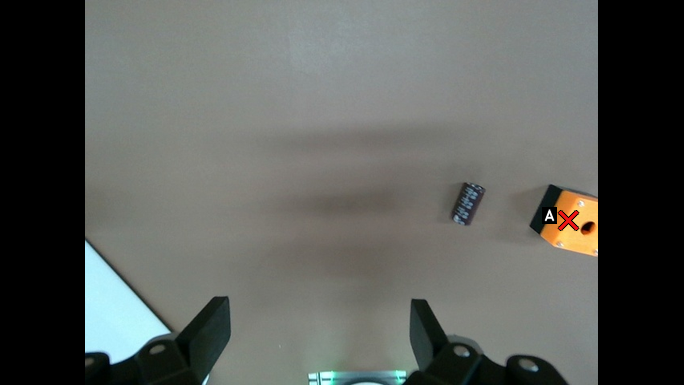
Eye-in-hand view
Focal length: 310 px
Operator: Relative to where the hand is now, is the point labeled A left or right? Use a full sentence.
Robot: Horizontally, the point labeled A is offset from the gripper to the right.
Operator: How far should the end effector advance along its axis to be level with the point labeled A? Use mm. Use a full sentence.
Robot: Measured along the approach axis, the fingertips are short of the point labeled A by 262 mm.
